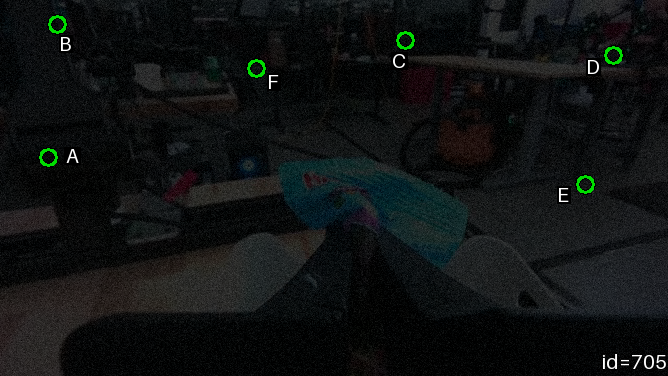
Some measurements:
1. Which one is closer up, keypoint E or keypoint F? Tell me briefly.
Keypoint E sits closer.
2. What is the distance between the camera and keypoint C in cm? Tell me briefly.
439 centimeters, roughly.
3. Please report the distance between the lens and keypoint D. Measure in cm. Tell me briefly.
Looks like 265 centimeters.
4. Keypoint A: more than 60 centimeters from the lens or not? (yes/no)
no
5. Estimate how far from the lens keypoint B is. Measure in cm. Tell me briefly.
It's about 31 centimeters away.
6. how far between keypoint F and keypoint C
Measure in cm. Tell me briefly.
approx 194 centimeters
